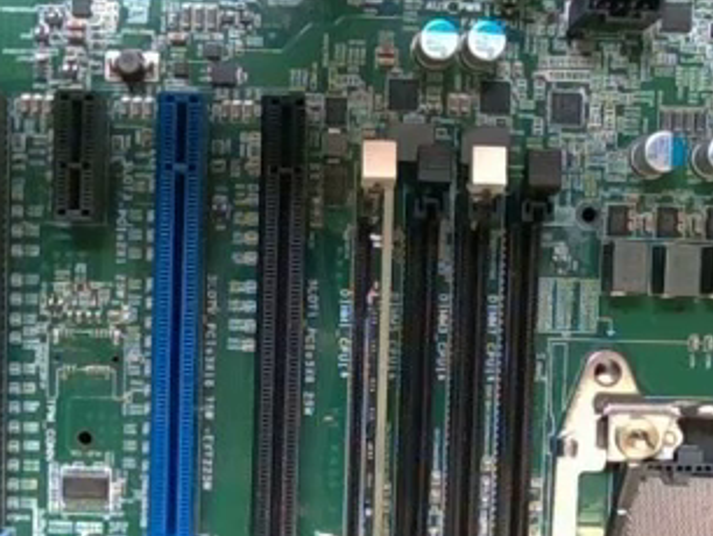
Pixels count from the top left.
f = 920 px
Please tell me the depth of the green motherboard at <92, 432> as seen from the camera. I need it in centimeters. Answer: Roughly 18.5cm from the viewpoint.
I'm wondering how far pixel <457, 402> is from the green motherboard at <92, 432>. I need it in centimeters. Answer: Approximately 7.6cm.
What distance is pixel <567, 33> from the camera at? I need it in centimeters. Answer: The camera is 19.3cm from pixel <567, 33>.
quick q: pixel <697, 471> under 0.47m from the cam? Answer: Yes
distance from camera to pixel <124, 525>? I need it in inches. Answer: Roughly 7.3in from the viewpoint.
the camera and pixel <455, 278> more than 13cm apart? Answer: Yes
